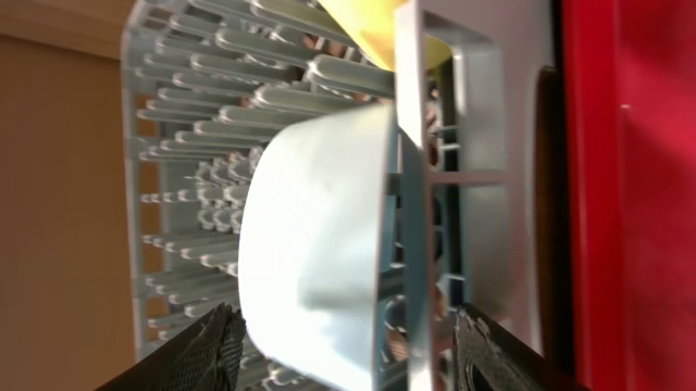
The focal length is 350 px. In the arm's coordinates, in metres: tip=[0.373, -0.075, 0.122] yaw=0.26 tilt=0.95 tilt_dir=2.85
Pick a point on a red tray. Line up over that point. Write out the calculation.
Red tray: pixel (642, 196)
Where the gripper would land: (407, 302)
Error right in the picture ≈ 0.041 m
Error up in the picture ≈ 0.035 m
Picture right, in the arm's axes = (cos(yaw), sin(yaw)) = (cos(0.26), sin(0.26)) = (0.966, 0.257)
Picture up, in the arm's axes = (-sin(yaw), cos(yaw)) = (-0.257, 0.966)
Move = error right × picture right + error up × picture up = 0.041 × (0.966, 0.257) + 0.035 × (-0.257, 0.966) = (0.031, 0.044) m
Target = tip + move = (0.373, -0.075) + (0.031, 0.044) = (0.404, -0.031) m
Distance to move = √(0.031² + 0.044²) = 0.054 m
Lined up already (within 0.02 m)? 0.054 ≥ 0.02, so no
